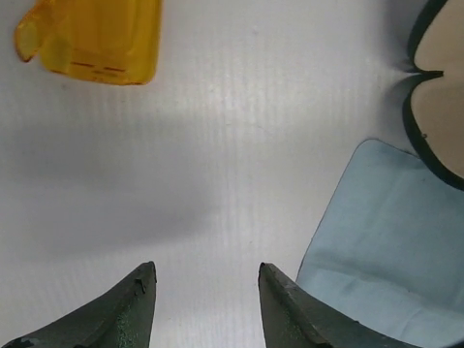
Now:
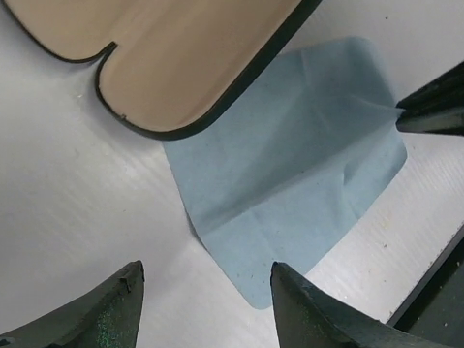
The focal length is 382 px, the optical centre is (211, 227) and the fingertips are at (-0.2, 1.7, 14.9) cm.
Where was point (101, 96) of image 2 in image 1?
[408, 102]
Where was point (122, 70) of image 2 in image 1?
[433, 96]
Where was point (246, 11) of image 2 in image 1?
out of view
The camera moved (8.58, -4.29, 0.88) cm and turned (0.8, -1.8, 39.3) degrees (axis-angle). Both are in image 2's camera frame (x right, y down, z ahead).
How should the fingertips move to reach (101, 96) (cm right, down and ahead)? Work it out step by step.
In image 1: (408, 102)
Lens distortion: small
Without the rotation = (408, 102) rotated by (-0.8, 1.8, -39.3) degrees = (298, 5)
Disparity in x = 298 - 101 = 197 px
Pixels from centre = 298 - 211 = 87 px
Depth = (focal length · move right - pixels from centre · move ahead) / disparity = (382 · 8.58 - 87 · 0.88) / 197 = (3277.56 - 76.56) / 197 = 3201 / 197 = 16.2 cm
Right of the camera = (x - centre x) · depth / focal length = (101 - 211) · 16.2 / 382 = -4.7 cm
Down from the camera = (y - centre y) · depth / focal length = (96 - 227) · 16.2 / 382 = -5.6 cm
From the fingertips = (right, down, depth) - fingertips = (-4.7, -5.6, 16.2) - (-0.2, 1.7, 14.9) = (-4.5, -7.3, 1.3) cm
Between the fingers? no
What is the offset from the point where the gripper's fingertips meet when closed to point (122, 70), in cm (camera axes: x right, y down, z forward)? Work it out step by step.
In image 1: (433, 96)
Lens distortion: small
Without the rotation = (433, 96) rotated by (-0.8, 1.8, -39.3) degrees = (313, -16)
Disparity in x = 313 - 122 = 191 px
Pixels from centre = 313 - 211 = 102 px
Depth = (focal length · move right - pixels from centre · move ahead) / disparity = (382 · 8.58 - 102 · 0.88) / 191 = (3277.56 - 89.76) / 191 = 3187.8 / 191 = 16.7 cm
Right of the camera = (x - centre x) · depth / focal length = (122 - 211) · 16.7 / 382 = -3.9 cm
Down from the camera = (y - centre y) · depth / focal length = (70 - 227) · 16.7 / 382 = -6.9 cm
From the fingertips = (right, down, depth) - fingertips = (-3.9, -6.9, 16.7) - (-0.2, 1.7, 14.9) = (-3.7, -8.6, 1.8) cm
Between the fingers? no
